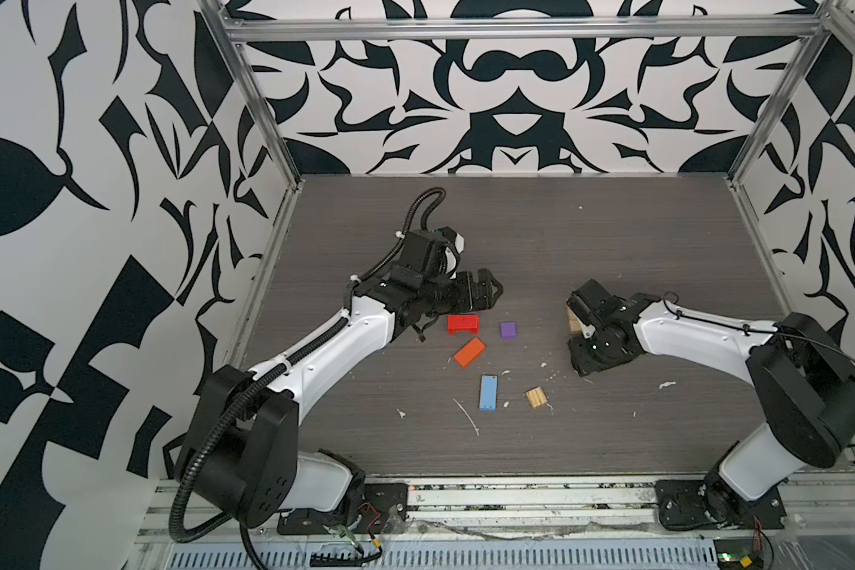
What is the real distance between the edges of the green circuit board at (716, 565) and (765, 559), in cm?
7.4
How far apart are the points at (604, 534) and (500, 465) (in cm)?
19.0
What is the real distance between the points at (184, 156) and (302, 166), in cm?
41.1
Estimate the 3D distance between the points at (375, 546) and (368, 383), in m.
0.271
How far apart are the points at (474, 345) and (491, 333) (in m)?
0.046
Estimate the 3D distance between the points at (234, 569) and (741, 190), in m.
1.348
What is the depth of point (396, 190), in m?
1.238
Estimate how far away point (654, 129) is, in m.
1.183
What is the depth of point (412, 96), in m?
1.104
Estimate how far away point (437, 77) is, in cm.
106.6
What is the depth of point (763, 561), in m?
0.715
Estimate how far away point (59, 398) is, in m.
0.600
